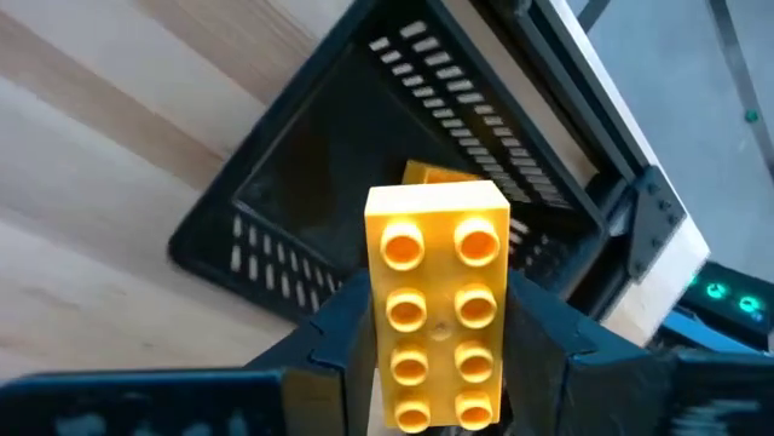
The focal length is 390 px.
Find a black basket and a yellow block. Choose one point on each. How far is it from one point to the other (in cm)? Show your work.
Black basket: at (396, 97), depth ≈ 18.2 cm
Yellow block: at (423, 173), depth ≈ 18.0 cm
Offset in the image plane ≈ 3.8 cm
Depth offset = 18.2 − 18.0 = 0.2 cm
Total distance = √(offset in the image plane² + depth offset²) = √(3.8² + 0.2²) = 3.8 cm
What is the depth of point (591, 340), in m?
0.07
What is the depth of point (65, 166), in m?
0.14
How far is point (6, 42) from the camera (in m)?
0.12
